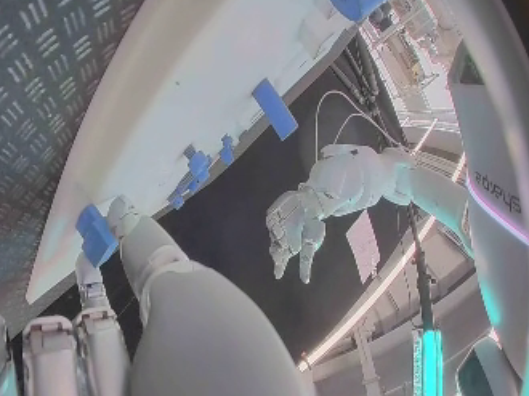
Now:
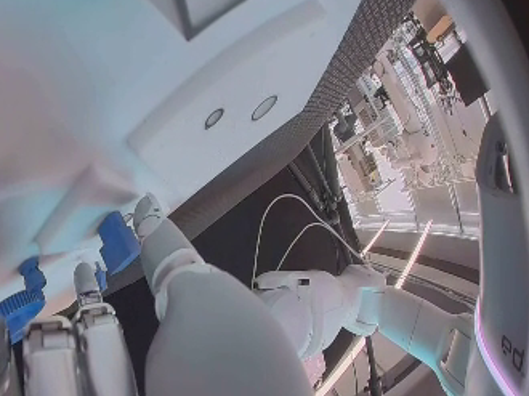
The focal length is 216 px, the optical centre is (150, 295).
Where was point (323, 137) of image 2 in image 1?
[356, 42]
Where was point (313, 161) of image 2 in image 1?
[350, 60]
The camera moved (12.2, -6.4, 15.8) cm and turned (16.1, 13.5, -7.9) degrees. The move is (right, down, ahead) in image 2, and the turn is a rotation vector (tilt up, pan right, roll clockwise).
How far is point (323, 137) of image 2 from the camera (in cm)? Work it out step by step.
In image 1: (356, 42)
Lens distortion: too large to triangulate
Depth by eye ~ 43.8 cm
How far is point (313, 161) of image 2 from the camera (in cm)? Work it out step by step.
In image 1: (350, 60)
Lens distortion: too large to triangulate
Depth by eye ~ 53.1 cm
